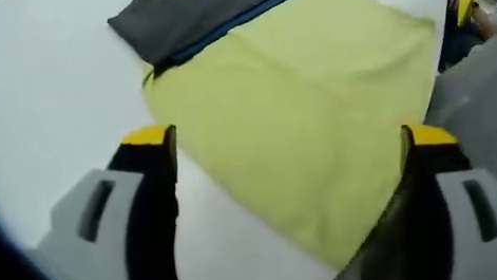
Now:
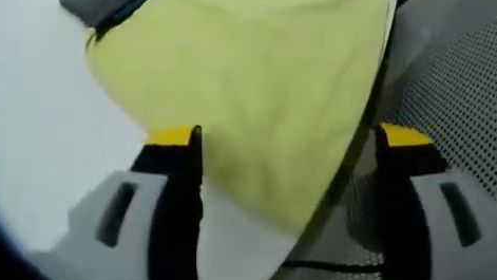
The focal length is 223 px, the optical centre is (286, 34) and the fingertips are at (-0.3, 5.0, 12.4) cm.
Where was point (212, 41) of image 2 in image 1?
[277, 101]
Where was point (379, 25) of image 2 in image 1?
[423, 96]
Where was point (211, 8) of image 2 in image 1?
[272, 65]
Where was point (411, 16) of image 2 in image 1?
[450, 84]
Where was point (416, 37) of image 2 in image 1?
[453, 102]
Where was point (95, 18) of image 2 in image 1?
[152, 54]
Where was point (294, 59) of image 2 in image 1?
[350, 126]
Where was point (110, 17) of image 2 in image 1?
[169, 57]
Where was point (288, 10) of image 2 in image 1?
[345, 75]
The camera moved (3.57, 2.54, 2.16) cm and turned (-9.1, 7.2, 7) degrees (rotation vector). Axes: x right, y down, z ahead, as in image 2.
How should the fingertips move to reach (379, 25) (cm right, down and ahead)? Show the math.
Same point in image 1: (423, 96)
Lens distortion: too large to triangulate
Depth by eye ≈ 21.9 cm
Right of the camera ≈ 9.8 cm
Down from the camera ≈ -1.0 cm
Offset = (right, down, depth) − fingertips = (9.8, -1.0, 21.9) − (-0.3, 5.0, 12.4) = (10.1, -6.0, 9.5) cm
Between the fingers? no
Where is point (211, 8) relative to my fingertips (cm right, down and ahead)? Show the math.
Same point in image 1: (272, 65)
Lens distortion: too large to triangulate
Depth by eye ≈ 21.3 cm
Right of the camera ≈ -7.5 cm
Down from the camera ≈ -2.6 cm
Offset = (right, down, depth) − fingertips = (-7.5, -2.6, 21.3) − (-0.3, 5.0, 12.4) = (-7.2, -7.6, 8.9) cm
Between the fingers? no
